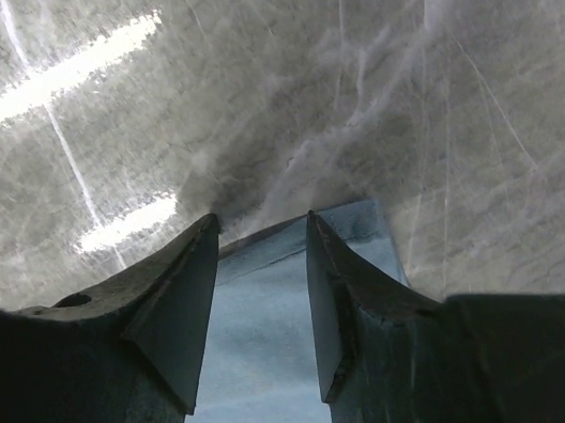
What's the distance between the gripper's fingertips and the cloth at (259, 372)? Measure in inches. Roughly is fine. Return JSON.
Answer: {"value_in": 3}
